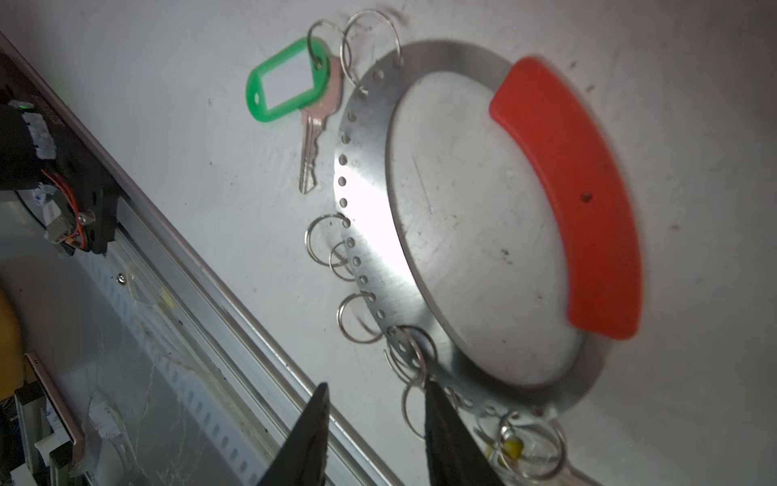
Which horizontal direction does the red curved segment take toward the green-tagged key in this image, right or left?
=> Left
Would 4 cm of travel straight ahead put the fingertips further forward than the green-tagged key? Reply YES or NO.
=> NO
Is the green-tagged key farther from the camera or closer to it than the red curved segment?
=> Farther
